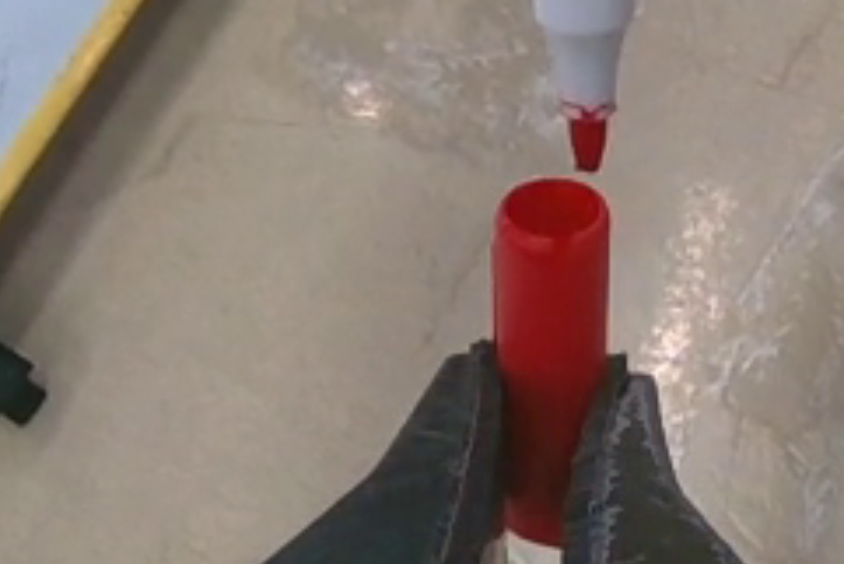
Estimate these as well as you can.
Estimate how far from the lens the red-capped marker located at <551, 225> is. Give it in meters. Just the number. 0.127
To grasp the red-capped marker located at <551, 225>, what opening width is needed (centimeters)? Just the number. 1.0
